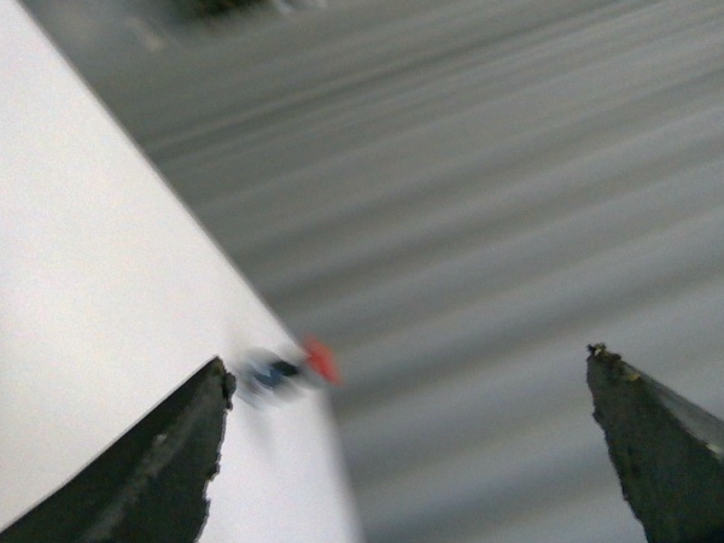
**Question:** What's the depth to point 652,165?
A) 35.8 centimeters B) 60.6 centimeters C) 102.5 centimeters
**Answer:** C)

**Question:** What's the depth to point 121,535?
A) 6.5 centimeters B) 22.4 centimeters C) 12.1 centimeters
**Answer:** A)

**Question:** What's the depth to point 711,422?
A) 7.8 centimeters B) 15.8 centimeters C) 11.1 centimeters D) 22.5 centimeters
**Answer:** A)

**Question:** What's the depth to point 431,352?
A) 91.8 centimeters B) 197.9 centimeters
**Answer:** A)

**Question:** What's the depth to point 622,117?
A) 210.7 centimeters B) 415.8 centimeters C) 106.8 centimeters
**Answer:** C)

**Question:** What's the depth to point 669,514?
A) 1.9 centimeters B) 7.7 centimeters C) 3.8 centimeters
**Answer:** B)

